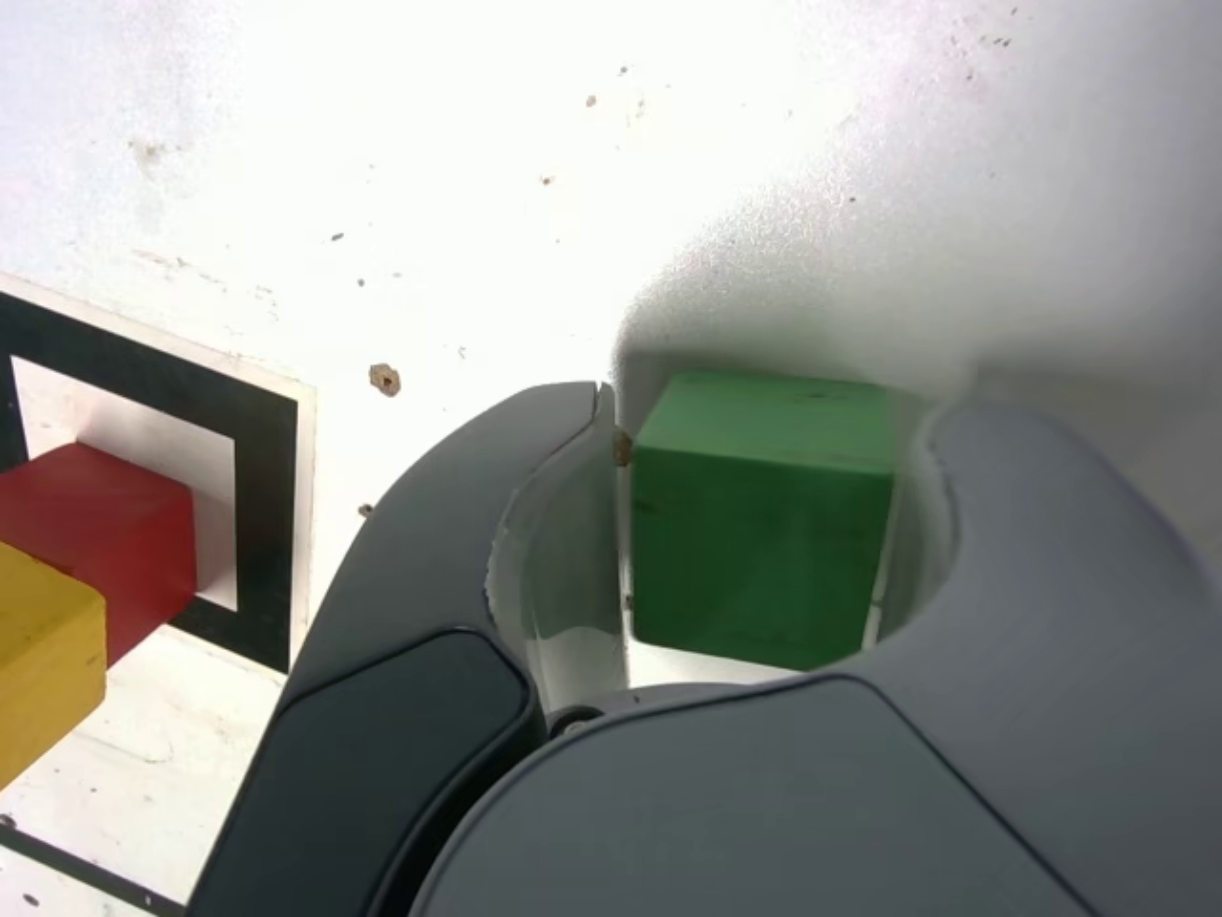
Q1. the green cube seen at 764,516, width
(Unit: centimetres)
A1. about 3.8 centimetres

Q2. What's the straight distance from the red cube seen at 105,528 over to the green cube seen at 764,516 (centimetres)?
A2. about 16.6 centimetres

